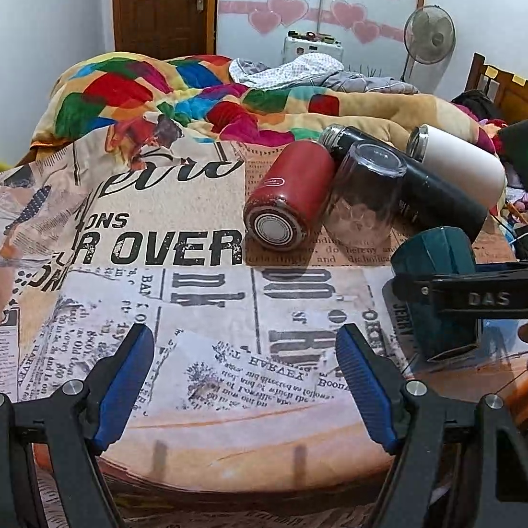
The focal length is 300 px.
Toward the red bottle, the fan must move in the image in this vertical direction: down.
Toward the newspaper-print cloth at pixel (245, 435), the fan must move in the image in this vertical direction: down.
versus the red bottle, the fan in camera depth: farther
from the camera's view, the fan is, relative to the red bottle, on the right.
